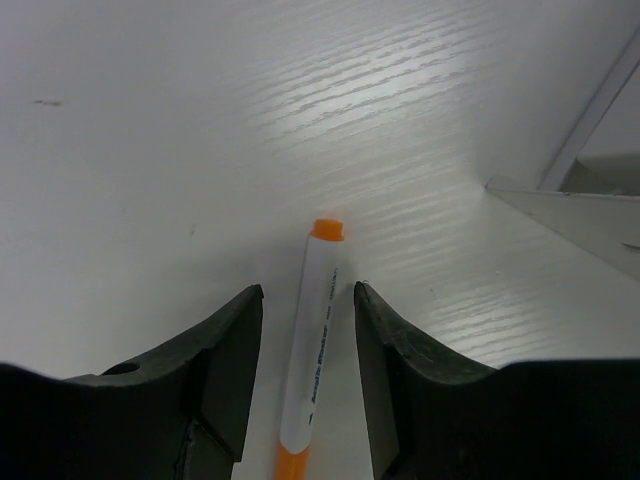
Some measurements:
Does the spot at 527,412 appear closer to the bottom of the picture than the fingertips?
Yes
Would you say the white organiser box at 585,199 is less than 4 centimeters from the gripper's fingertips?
No
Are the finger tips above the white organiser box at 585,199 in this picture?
No
